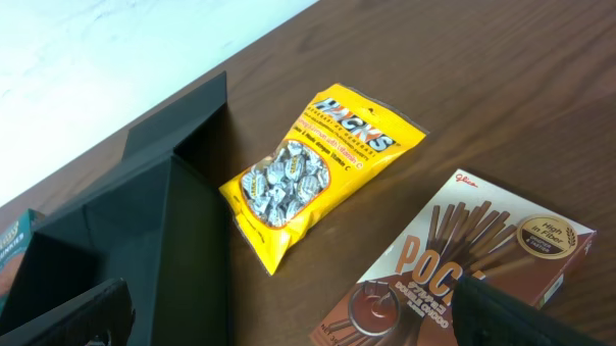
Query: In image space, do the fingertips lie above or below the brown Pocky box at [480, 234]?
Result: below
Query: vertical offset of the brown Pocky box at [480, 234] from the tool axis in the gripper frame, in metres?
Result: 0.035 metres down
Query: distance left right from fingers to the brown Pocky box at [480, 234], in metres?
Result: 0.111 metres to the right
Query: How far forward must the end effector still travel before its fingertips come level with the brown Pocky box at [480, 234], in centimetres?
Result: 8.9 centimetres
